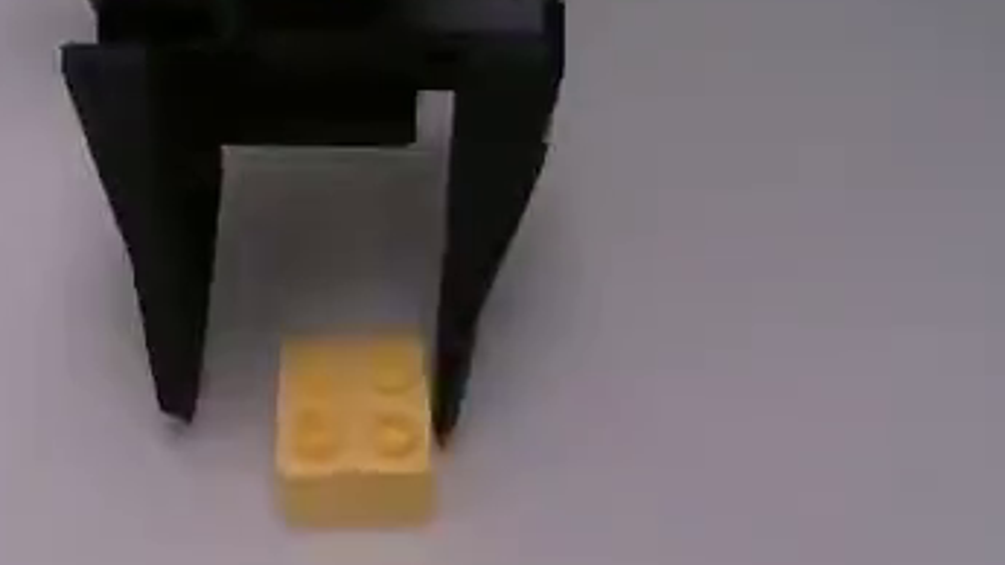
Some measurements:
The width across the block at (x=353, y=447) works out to 3.1 cm.
